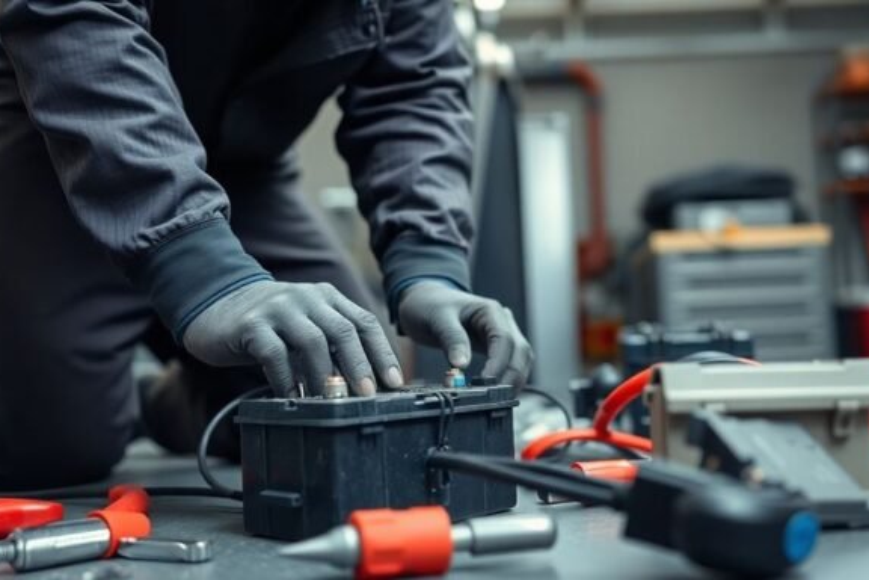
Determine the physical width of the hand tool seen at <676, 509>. ~2.0 inches
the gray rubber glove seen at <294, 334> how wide ~3.6 inches
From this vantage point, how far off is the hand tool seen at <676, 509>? ~33.7 inches
